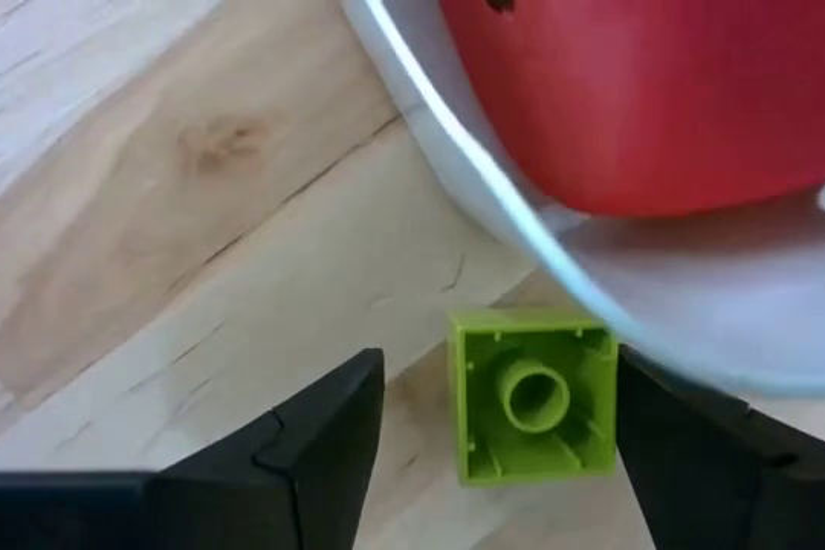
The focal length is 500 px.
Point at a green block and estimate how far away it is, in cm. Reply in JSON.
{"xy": [533, 356], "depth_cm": 10.2}
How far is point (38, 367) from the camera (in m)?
0.109
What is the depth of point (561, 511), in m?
0.128
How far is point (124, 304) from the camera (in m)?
0.109
